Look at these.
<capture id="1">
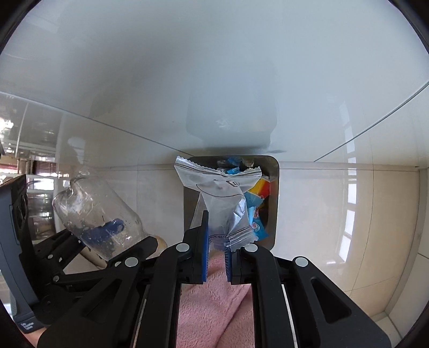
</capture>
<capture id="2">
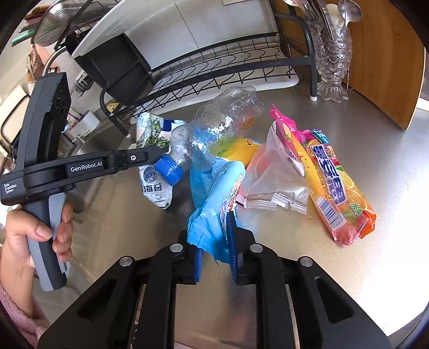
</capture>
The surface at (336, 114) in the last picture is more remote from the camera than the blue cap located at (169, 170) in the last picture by 0.029 meters.
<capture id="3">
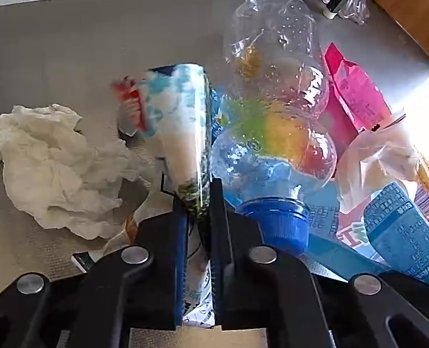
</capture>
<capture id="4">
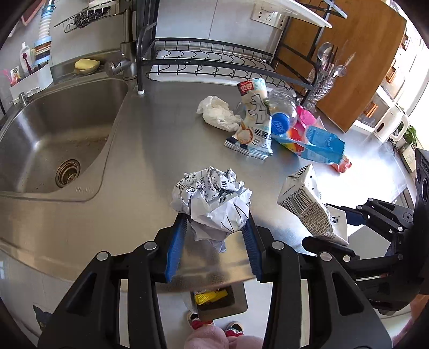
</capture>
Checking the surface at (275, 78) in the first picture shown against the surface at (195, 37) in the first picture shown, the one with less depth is the surface at (195, 37) in the first picture shown.
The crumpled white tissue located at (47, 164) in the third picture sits 0.132 meters from the camera.
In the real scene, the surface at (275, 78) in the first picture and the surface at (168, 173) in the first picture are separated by 0.716 meters, point to point.
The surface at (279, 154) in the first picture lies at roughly 0.404 meters from the camera.
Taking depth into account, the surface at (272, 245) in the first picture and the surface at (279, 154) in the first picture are 0.229 meters apart.
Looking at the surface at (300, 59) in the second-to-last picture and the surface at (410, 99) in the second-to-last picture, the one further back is the surface at (410, 99) in the second-to-last picture.
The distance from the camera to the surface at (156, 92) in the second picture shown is 0.236 meters.
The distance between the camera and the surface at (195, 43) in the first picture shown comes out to 0.071 meters.
